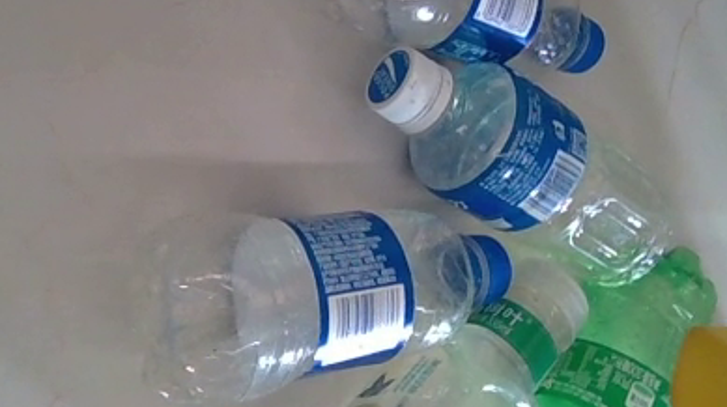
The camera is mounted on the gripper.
Query: Operator here: in the gripper camera, should I jog up or down to aim at the green bottle @ (606, 392)?
Result: down
Query: How far ahead, along the approach direction, is the green bottle @ (606, 392) from the gripper fingers in cm?
Result: 16.4 cm
Query: If I wanted my jaws lined up with the green bottle @ (606, 392), how far would I slide sideways in cm?
Result: right 12.5 cm
